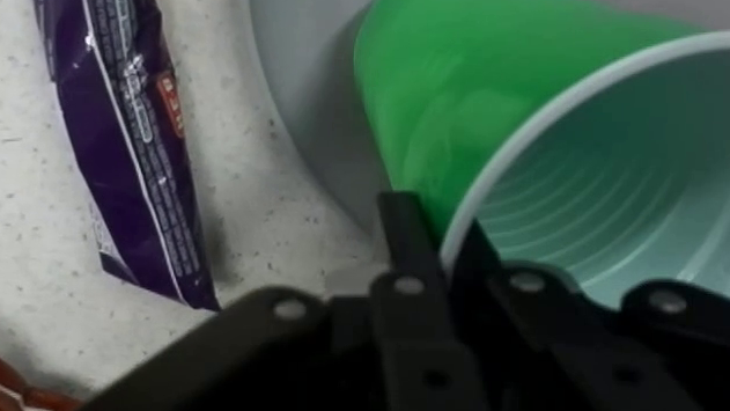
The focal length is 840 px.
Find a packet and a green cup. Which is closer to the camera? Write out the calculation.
Packet: pixel (98, 13), depth ≈ 23.1 cm
Green cup: pixel (654, 148), depth ≈ 19.8 cm
Compare the depths: 19.8 < 23.1
Closer to the camera: green cup
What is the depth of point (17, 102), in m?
0.275
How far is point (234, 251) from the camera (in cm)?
30.4
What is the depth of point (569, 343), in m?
0.105
